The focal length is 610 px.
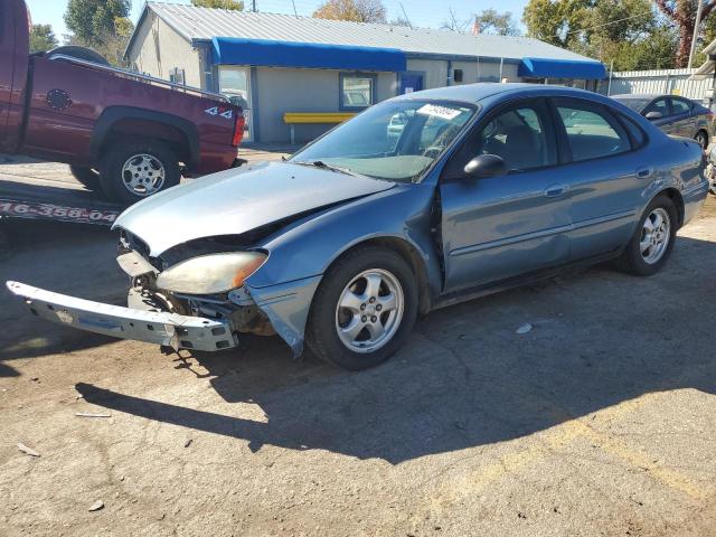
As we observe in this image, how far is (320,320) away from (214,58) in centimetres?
1691

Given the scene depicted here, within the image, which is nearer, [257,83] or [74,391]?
[74,391]

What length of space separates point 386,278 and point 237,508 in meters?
1.62

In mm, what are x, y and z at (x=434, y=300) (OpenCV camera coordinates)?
(502, 209, 3965)

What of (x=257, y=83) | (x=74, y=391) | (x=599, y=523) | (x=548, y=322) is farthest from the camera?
(x=257, y=83)

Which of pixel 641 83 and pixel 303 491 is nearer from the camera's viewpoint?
pixel 303 491

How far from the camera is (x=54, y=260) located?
6109 millimetres

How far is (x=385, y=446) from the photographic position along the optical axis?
2.93m

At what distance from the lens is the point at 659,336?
4.23m

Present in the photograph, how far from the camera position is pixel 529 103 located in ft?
14.6

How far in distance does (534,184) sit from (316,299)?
192 cm

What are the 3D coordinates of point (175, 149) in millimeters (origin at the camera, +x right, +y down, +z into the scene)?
(-2258, -1471, 7473)

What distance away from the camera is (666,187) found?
5.26 metres

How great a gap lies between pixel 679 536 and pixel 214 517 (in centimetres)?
185

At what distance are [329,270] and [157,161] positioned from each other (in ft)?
15.2

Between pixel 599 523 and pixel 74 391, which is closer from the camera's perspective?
pixel 599 523

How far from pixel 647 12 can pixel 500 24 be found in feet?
86.9

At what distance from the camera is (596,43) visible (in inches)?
1682

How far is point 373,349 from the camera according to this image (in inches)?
145

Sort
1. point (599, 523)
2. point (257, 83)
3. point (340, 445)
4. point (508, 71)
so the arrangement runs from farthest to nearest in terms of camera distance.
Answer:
point (508, 71)
point (257, 83)
point (340, 445)
point (599, 523)

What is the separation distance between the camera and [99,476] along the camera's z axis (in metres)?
2.71

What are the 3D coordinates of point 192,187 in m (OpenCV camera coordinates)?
(-1.13, -0.56, 4.16)

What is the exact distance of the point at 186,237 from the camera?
3.36 metres
